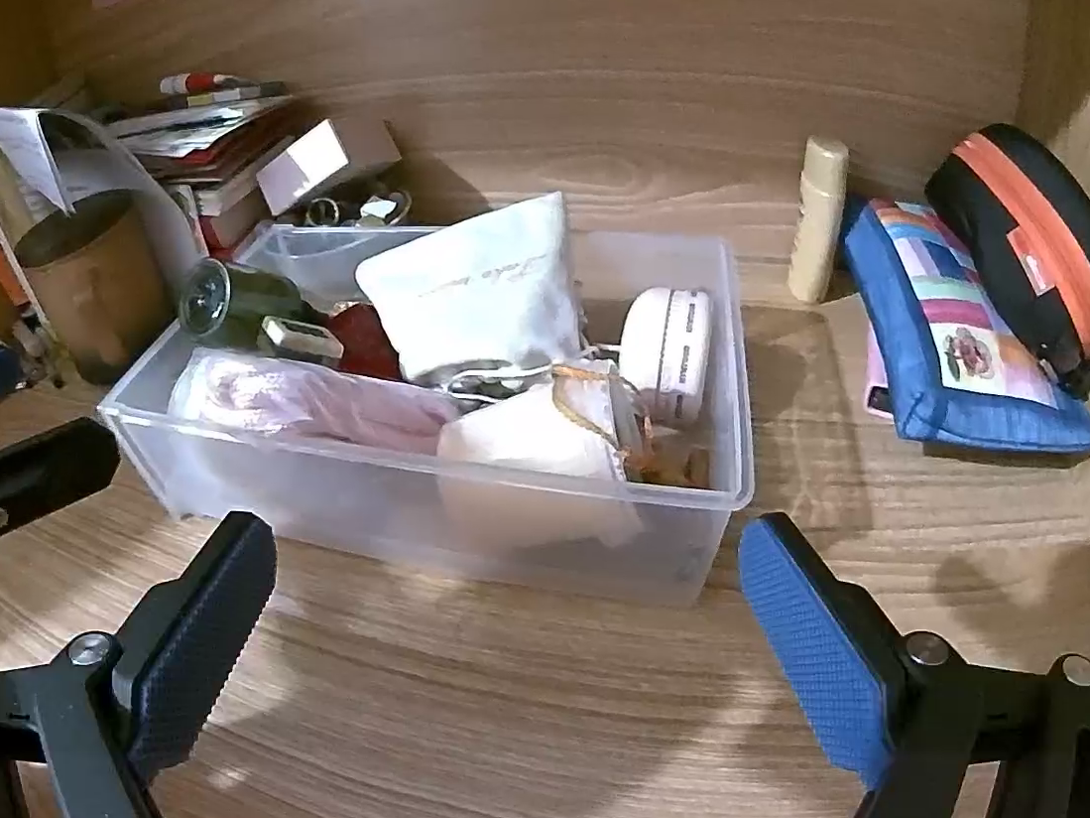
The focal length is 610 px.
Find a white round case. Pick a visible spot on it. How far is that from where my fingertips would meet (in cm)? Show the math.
Where the fingertips would meet: at (510, 525), depth ≈ 12.9 cm
White round case: at (673, 342), depth ≈ 24.5 cm
Forward = object depth - fingertip depth = 24.5 - 12.9 = 11.6 cm
Right of the fingertips ≈ 6.8 cm
Down from the fingertips ≈ -4.2 cm
Distance = √(forward² + right² + down²) = √(11.6² + 6.8² + (-4.2)²) = 14.1 cm
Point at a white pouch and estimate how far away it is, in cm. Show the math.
Pixel: (485, 293)
Opposite edges: (380, 318), (572, 274)
Size in the image = √((572 - 380)² + (318 - 274)²) = 197 px
True size ≈ 9.4 cm
Depth = focal length × true size / size in the image = 610 × 9.4 / 197 = 29.1 cm
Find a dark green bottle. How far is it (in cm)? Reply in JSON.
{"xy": [237, 298], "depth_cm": 25.6}
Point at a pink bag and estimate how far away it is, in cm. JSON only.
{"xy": [316, 402], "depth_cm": 19.2}
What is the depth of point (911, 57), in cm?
28.2
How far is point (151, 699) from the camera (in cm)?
6.1
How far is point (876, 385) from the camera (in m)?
0.268
